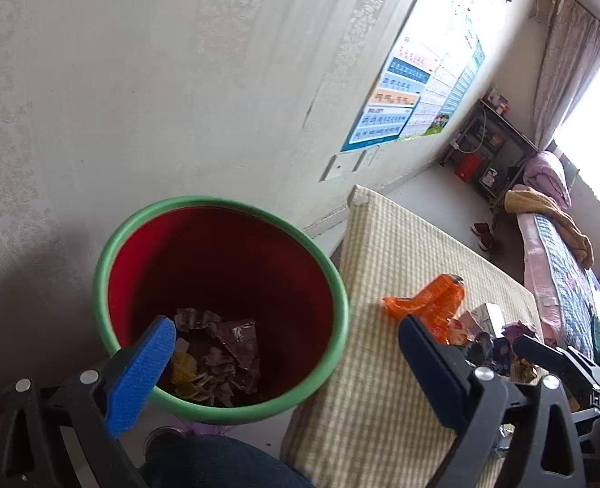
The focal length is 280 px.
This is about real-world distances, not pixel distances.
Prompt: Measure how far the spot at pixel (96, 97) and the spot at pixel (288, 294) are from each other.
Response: The actual distance between the spot at pixel (96, 97) and the spot at pixel (288, 294) is close to 33.1 centimeters.

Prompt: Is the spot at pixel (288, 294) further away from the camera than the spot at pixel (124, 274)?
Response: yep

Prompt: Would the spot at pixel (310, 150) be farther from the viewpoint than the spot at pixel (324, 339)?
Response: yep

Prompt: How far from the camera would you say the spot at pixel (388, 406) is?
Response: The spot at pixel (388, 406) appears at a camera distance of 24.7 centimeters.

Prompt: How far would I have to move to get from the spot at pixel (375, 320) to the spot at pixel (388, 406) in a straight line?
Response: Measured point to point, the spot at pixel (375, 320) and the spot at pixel (388, 406) are 10.7 centimeters apart.

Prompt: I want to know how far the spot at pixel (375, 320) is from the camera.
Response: In camera coordinates, the spot at pixel (375, 320) has a depth of 31.7 centimeters.

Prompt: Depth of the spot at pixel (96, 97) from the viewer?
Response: By my estimate, the spot at pixel (96, 97) is 18.6 centimeters from the camera.

